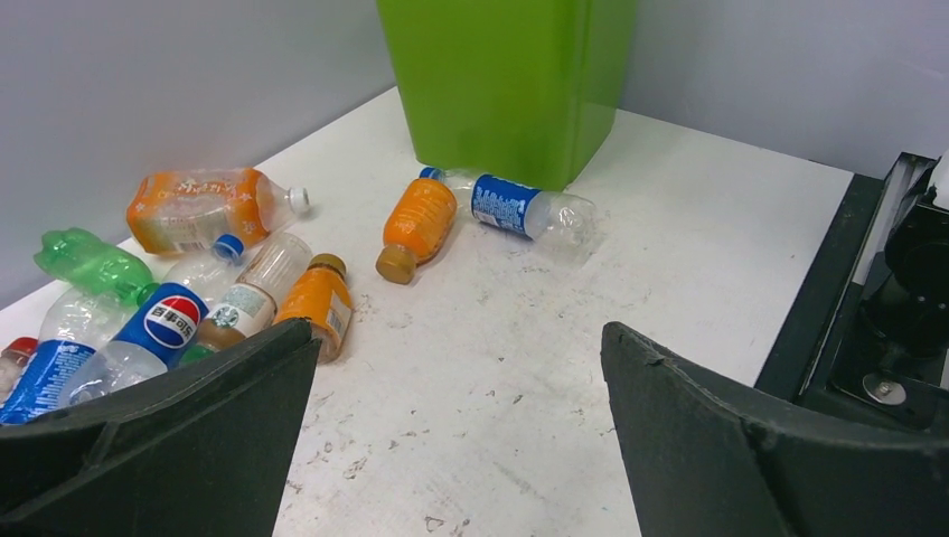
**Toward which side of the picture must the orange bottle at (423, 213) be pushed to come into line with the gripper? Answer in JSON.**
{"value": "right"}

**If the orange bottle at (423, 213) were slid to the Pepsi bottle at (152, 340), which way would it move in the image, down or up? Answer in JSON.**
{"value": "down"}

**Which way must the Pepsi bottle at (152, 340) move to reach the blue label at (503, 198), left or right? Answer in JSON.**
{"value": "right"}

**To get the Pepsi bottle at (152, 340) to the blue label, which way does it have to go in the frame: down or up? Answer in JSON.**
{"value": "up"}

